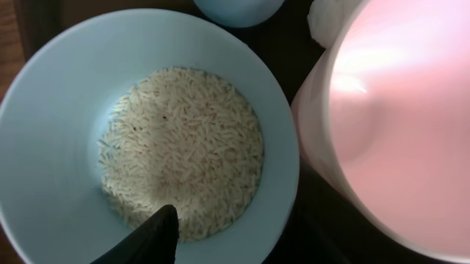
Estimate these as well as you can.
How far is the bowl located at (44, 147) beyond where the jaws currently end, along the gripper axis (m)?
About 0.02 m.
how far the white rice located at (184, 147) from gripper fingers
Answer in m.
I estimate 0.05 m.
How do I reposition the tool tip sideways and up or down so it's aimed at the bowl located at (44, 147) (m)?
That's 0.09 m to the left and 0.02 m up.
